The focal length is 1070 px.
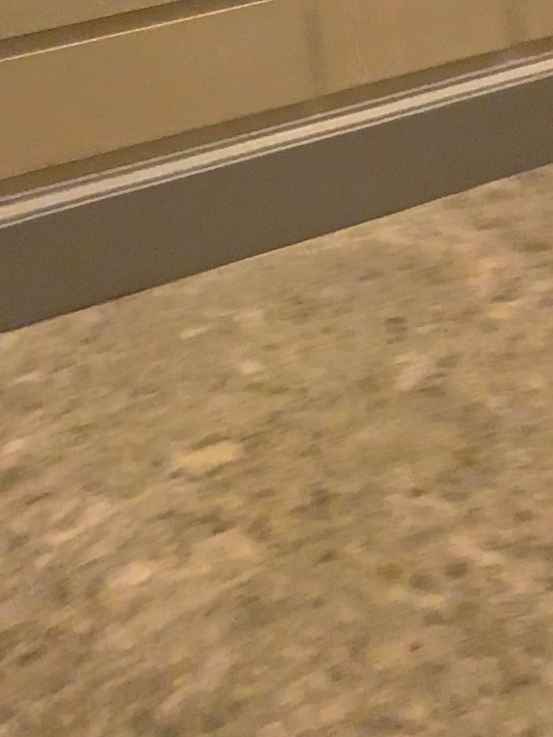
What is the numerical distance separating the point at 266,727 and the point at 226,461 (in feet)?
2.09

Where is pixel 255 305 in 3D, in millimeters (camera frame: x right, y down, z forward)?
(-48, -145, 2493)

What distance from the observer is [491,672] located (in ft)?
4.56

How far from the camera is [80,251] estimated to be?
103 inches

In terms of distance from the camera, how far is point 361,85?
2818 mm

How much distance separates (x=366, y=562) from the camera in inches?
64.0

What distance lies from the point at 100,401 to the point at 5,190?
665 millimetres

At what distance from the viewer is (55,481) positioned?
6.39 ft

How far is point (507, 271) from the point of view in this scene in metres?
2.47

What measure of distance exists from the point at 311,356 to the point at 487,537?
27.7 inches

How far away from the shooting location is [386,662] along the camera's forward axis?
143 cm

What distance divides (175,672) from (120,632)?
0.13 m

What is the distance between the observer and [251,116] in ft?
8.93

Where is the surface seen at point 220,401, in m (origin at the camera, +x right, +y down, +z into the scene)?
(-0.11, 0.07, 2.12)

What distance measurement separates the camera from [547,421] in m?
1.89

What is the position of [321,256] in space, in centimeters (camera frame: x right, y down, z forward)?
(11, -29, 271)
